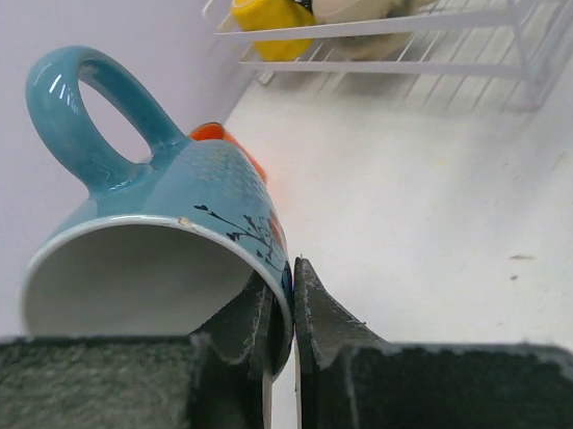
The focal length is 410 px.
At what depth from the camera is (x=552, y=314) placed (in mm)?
263

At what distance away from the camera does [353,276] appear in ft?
1.20

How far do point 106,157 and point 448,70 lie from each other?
327 mm

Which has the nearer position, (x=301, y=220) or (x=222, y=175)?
(x=222, y=175)

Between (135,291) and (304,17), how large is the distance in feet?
1.40

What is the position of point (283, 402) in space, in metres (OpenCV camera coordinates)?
(-0.003, 0.160, 0.343)

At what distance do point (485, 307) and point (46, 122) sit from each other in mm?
289

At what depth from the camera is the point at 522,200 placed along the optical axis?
0.31 m

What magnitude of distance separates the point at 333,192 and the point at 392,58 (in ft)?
0.59

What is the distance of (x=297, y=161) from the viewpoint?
49.1 cm

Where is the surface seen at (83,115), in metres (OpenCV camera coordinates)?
(-0.055, -0.027, 0.110)

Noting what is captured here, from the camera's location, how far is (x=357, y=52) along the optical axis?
41.5 cm

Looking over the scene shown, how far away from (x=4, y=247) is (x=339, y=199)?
1.381 feet

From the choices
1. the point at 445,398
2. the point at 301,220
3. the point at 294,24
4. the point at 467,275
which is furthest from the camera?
the point at 294,24

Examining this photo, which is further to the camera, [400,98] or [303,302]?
[400,98]

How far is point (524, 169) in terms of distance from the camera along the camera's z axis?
323 millimetres

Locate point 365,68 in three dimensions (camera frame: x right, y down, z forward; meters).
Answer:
(0.082, -0.152, 0.423)

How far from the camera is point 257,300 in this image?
0.10m

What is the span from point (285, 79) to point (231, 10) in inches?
5.26

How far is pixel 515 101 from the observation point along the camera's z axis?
1.179ft

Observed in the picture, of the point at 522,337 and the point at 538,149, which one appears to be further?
the point at 538,149

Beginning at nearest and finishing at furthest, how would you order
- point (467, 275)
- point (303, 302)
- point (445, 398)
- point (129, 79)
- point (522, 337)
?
point (445, 398), point (303, 302), point (129, 79), point (522, 337), point (467, 275)

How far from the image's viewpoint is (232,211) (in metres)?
0.12
